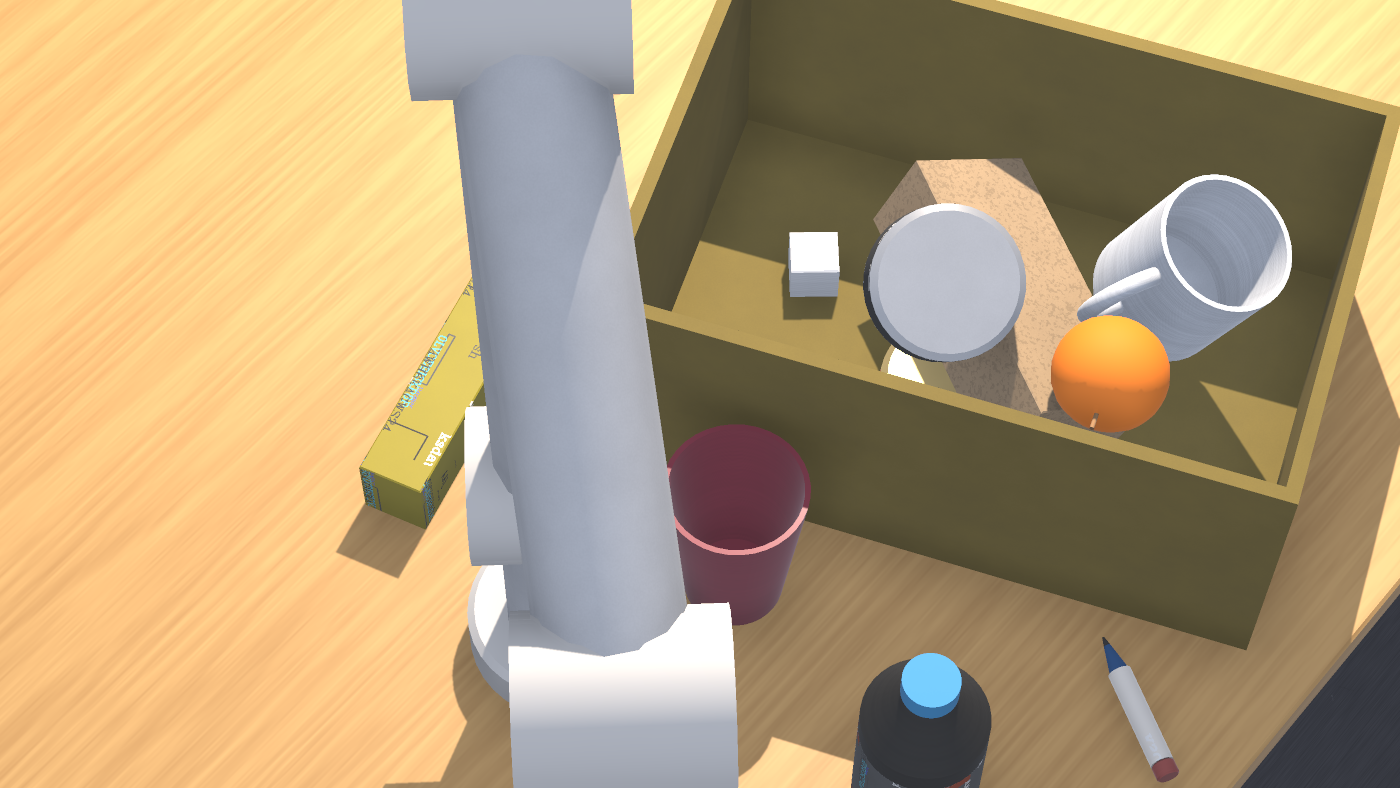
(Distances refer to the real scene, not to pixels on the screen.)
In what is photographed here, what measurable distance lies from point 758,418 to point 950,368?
0.125 meters

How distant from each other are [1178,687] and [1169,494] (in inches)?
5.95

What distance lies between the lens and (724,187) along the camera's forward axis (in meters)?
1.896

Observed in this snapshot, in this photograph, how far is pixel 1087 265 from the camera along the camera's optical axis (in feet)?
6.132

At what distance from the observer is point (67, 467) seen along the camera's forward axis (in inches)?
70.84

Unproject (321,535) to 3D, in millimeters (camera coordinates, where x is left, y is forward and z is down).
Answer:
(214, 1778, 80)

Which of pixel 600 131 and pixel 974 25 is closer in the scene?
pixel 600 131

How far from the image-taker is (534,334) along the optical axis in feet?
3.986

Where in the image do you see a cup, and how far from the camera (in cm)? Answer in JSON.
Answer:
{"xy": [737, 511], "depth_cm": 175.2}

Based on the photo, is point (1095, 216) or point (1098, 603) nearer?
point (1098, 603)

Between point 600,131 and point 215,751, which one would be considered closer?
point 600,131

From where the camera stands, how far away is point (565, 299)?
1.212m

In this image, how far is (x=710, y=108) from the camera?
1.788 m

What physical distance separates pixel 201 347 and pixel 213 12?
0.245 meters

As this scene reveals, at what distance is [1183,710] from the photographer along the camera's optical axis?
1726mm

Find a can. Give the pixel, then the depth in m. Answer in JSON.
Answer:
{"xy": [944, 283], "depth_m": 1.685}

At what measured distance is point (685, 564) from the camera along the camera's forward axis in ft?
5.578

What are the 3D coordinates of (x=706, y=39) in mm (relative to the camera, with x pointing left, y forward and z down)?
(-4, 1744, -196)

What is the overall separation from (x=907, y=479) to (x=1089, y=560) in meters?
0.110
